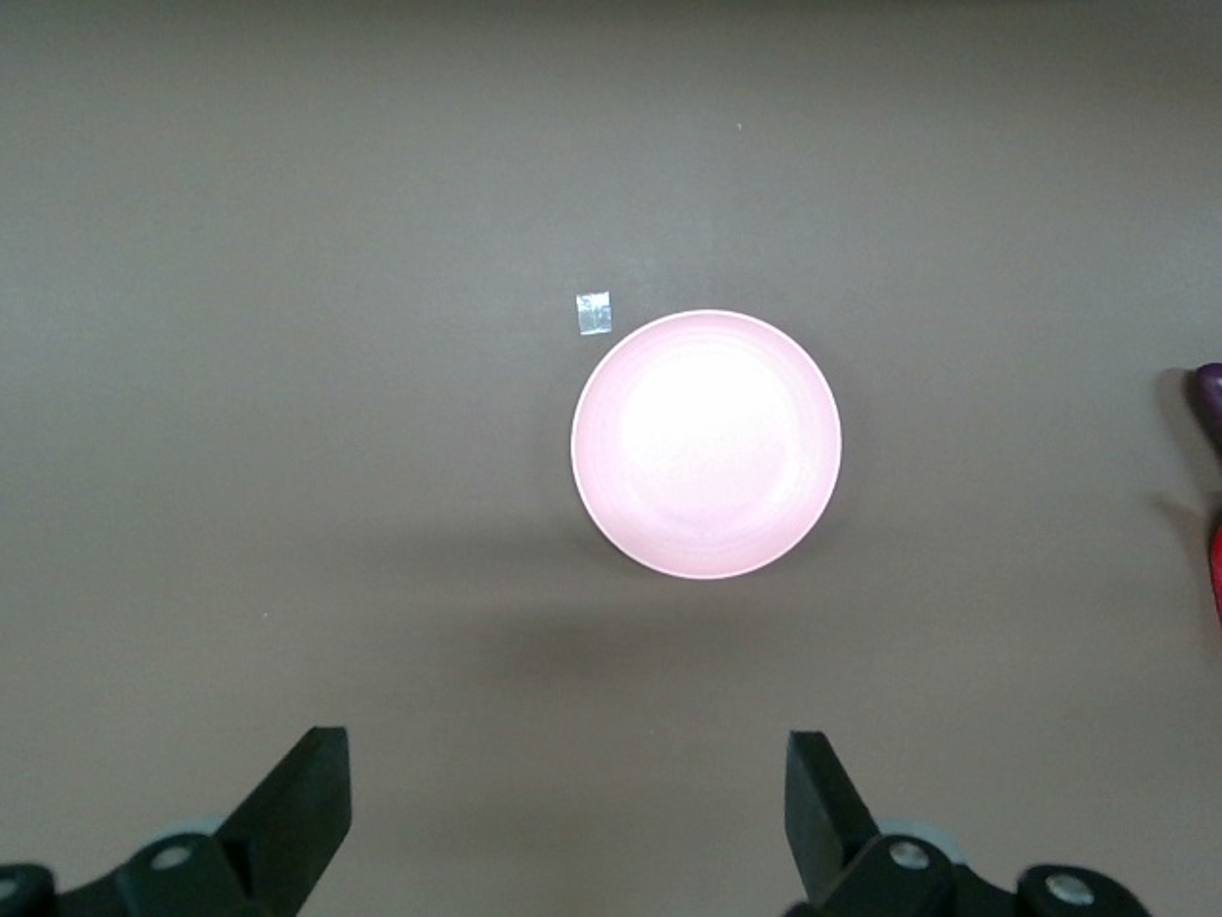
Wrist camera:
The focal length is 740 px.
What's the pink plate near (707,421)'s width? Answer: Looks like 19.6 centimetres.
